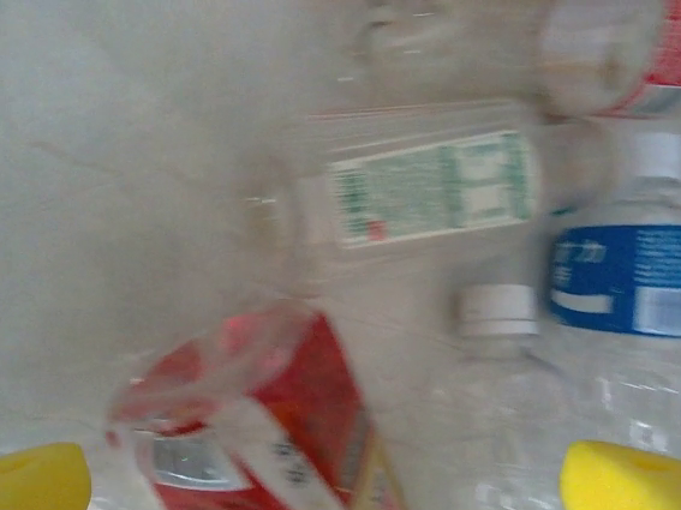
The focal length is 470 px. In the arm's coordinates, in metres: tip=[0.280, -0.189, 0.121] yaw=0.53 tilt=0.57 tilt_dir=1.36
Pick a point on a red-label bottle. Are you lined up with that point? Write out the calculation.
Red-label bottle: pixel (290, 468)
Where the gripper would land: (281, 427)
Offset right in the picture ≈ 0.003 m
Offset up in the picture ≈ -0.011 m
Picture right, in the arm's axes = (cos(yaw), sin(yaw)) = (cos(0.53), sin(0.53)) = (0.863, 0.506)
Picture up, in the arm's axes = (-sin(yaw), cos(yaw)) = (-0.506, 0.863)
Move = offset right · picture right + offset up · picture up = 0.003 · (0.863, 0.506) + (-0.011) · (-0.506, 0.863) = (0.008, -0.008) m
Goal = tip + move = (0.280, -0.189) + (0.008, -0.008) = (0.288, -0.197) m
Distance to move = √(0.008² + (-0.008)²) = 0.011 m
Lined up (within 0.02 m)? 0.011 < 0.02, so yes
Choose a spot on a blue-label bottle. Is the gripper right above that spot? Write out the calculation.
Blue-label bottle: pixel (632, 279)
Where the gripper would land: (281, 427)
Offset right in the picture ≈ 0.160 m
Offset up in the picture ≈ 0.034 m
Picture right, in the arm's axes = (cos(yaw), sin(yaw)) = (cos(0.53), sin(0.53)) = (0.863, 0.506)
Picture up, in the arm's axes = (-sin(yaw), cos(yaw)) = (-0.506, 0.863)
Move = offset right · picture right + offset up · picture up = 0.160 · (0.863, 0.506) + 0.034 · (-0.506, 0.863) = (0.121, 0.110) m
Goal = tip + move = (0.280, -0.189) + (0.121, 0.110) = (0.401, -0.079) m
Distance to move = √(0.121² + 0.110²) = 0.164 m
Lined up (within 0.02 m)? 0.164 ≥ 0.02, so no
